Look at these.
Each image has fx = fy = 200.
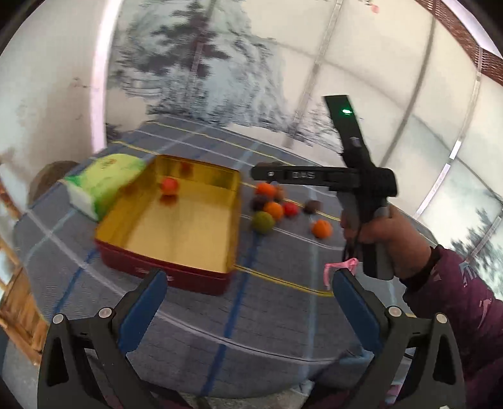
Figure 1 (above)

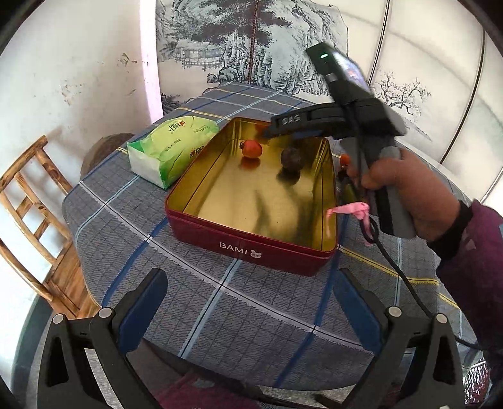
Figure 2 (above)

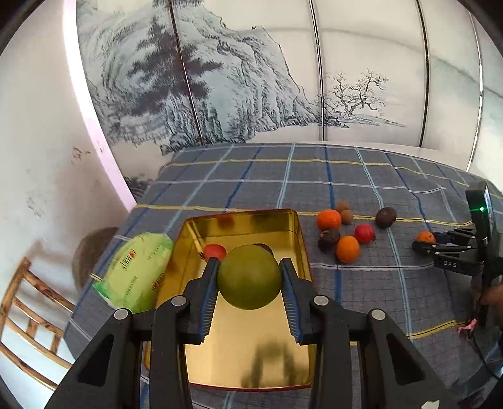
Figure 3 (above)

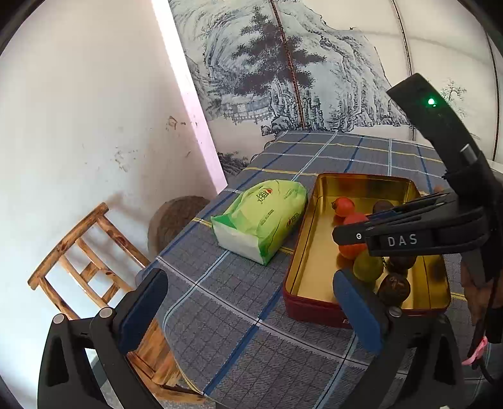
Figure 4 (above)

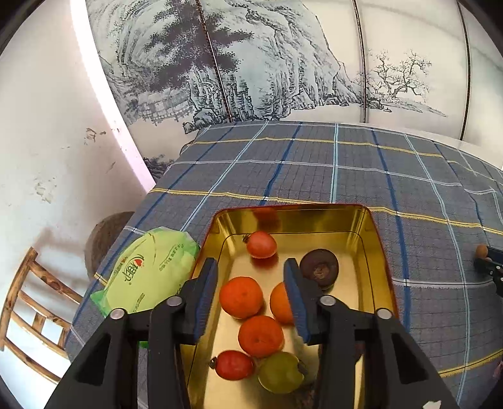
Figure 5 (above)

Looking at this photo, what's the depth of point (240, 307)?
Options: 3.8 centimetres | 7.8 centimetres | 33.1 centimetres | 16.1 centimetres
16.1 centimetres
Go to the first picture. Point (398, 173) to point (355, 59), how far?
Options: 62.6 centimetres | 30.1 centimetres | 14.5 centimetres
62.6 centimetres
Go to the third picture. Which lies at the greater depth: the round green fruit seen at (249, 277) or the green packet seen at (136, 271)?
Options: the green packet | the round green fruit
the green packet
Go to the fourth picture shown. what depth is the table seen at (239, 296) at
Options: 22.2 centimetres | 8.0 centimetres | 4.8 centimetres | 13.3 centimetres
22.2 centimetres
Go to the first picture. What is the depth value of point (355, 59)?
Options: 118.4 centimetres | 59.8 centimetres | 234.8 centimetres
59.8 centimetres
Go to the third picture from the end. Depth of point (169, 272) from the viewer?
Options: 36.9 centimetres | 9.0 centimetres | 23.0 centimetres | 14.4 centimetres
23.0 centimetres
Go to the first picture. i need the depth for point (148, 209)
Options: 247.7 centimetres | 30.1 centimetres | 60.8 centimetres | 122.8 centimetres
30.1 centimetres
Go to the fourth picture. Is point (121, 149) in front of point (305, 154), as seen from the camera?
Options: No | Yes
No
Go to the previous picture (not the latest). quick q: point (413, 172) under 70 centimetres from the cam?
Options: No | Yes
Yes
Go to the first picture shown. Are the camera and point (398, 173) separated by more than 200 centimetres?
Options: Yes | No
No
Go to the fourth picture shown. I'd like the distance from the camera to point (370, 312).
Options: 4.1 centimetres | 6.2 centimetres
6.2 centimetres
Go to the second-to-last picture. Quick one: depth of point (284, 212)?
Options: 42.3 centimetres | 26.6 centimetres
26.6 centimetres
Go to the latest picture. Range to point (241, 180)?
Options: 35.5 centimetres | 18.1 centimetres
35.5 centimetres
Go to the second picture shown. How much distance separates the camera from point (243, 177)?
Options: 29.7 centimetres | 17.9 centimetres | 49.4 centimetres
29.7 centimetres
